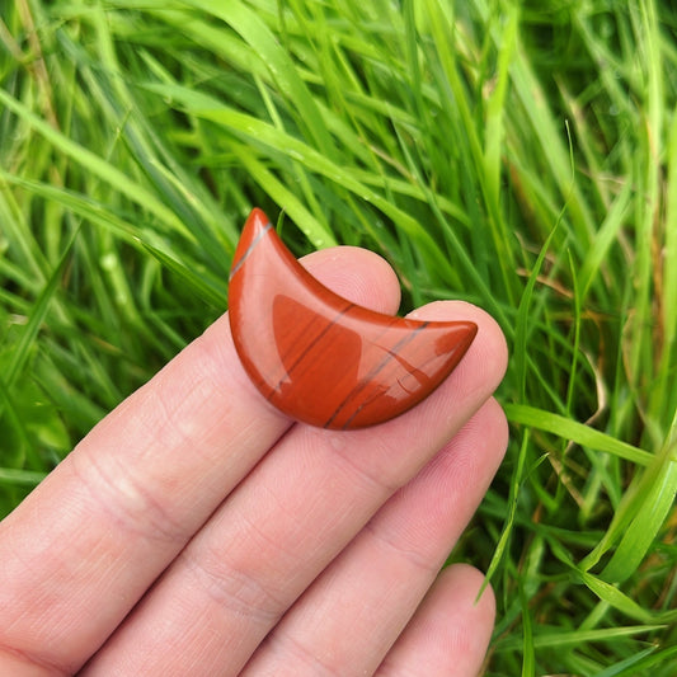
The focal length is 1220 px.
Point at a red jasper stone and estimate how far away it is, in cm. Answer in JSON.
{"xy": [328, 341], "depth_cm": 17.5}
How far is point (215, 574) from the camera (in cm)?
18.5
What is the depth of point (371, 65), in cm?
20.2
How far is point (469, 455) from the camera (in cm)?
18.6
